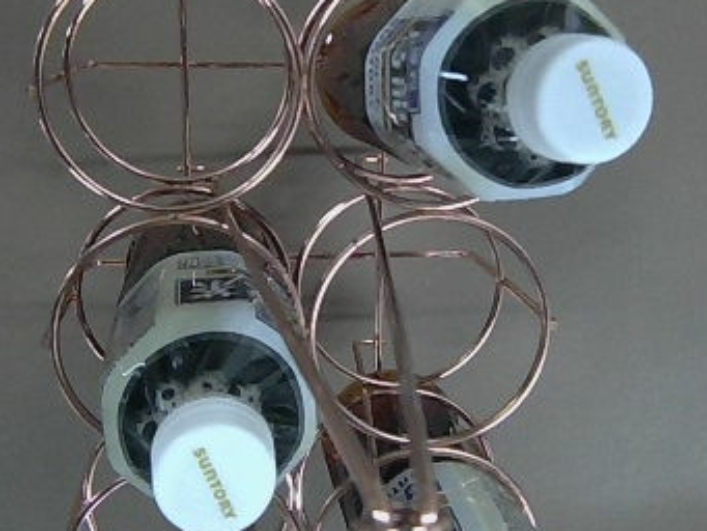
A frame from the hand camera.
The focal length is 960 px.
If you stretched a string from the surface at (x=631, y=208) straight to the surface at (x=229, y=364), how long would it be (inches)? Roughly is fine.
11 inches.

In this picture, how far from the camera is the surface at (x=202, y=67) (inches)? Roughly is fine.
19 inches.

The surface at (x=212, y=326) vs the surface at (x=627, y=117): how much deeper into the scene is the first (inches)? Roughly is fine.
2 inches.

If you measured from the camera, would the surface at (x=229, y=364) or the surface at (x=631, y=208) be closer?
The surface at (x=229, y=364).

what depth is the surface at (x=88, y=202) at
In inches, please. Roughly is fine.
20 inches.

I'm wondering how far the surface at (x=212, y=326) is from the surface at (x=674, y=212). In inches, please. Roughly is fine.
12 inches.

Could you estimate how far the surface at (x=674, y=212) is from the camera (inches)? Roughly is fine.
20 inches.

